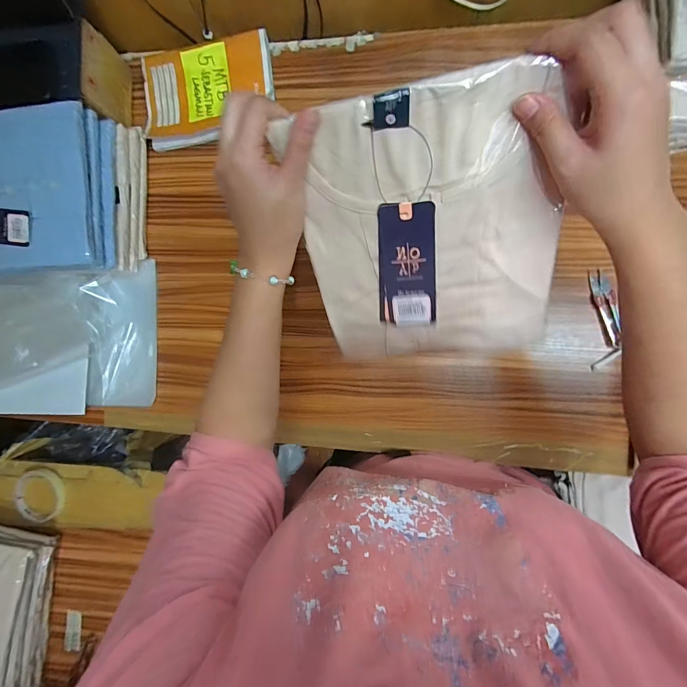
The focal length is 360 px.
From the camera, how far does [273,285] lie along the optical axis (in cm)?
30.0

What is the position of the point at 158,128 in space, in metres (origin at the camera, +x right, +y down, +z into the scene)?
(-0.292, -0.340, 0.561)

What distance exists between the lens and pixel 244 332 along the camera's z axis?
0.311 metres

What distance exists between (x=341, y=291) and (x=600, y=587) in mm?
278

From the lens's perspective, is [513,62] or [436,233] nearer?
[513,62]

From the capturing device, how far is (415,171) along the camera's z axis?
0.869ft

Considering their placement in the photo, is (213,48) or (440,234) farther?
(213,48)

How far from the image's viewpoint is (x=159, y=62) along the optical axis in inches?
21.74

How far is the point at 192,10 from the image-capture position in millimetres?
521

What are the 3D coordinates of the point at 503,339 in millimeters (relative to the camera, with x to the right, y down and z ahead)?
(160, -4, 357)

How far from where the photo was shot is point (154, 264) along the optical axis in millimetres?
569

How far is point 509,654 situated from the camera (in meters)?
0.182

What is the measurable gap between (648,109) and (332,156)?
193 millimetres

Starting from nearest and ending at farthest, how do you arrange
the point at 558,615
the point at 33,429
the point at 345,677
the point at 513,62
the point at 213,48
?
the point at 345,677 < the point at 558,615 < the point at 513,62 < the point at 213,48 < the point at 33,429

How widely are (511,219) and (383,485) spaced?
0.776 ft

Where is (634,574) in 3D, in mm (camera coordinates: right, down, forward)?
(169, 134, 206)

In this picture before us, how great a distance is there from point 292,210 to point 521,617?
11.99 inches

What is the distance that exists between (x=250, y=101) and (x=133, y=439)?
58.5 centimetres

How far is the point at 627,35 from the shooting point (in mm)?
196

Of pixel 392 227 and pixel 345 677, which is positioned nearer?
pixel 345 677

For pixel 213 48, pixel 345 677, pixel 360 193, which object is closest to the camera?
pixel 345 677

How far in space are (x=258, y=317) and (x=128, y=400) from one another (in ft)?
1.324

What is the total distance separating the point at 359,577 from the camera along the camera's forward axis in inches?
8.23
